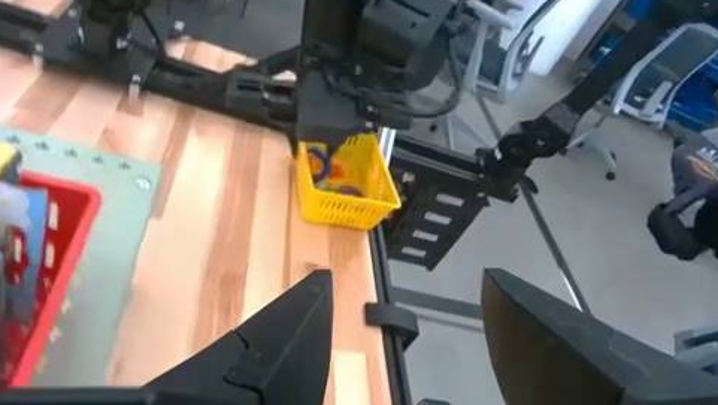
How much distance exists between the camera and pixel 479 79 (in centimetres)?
243.7

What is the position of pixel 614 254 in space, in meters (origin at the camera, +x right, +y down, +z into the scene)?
(1.485, 0.304, 2.769)

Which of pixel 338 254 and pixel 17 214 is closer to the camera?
pixel 17 214

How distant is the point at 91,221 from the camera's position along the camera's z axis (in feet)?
0.71

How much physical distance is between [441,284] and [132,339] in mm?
1661

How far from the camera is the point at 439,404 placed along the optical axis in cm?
38.9

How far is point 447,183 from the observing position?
772 millimetres

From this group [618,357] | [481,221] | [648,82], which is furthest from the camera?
[648,82]

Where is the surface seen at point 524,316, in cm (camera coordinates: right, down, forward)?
(2.8, 1.9, 8.2)

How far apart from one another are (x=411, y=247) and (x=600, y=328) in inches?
30.63

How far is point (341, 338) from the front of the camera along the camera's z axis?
46.9 centimetres

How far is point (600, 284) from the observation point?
2.46 meters

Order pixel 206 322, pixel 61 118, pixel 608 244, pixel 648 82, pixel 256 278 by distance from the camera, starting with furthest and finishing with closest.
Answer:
pixel 648 82 → pixel 608 244 → pixel 61 118 → pixel 256 278 → pixel 206 322

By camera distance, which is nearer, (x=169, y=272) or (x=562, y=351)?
(x=562, y=351)

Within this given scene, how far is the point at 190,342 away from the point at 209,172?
0.735ft

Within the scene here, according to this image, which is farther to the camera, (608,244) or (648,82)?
(648,82)

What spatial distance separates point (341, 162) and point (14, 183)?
1.590 feet

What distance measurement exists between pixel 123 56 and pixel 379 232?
0.39 m

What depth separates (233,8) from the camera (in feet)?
9.76

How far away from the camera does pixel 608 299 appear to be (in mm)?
2378

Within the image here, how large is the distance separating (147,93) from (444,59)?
1.345ft

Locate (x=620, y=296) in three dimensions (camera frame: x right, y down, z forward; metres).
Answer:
(1.347, 0.485, 2.449)

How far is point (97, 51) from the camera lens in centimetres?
59.2
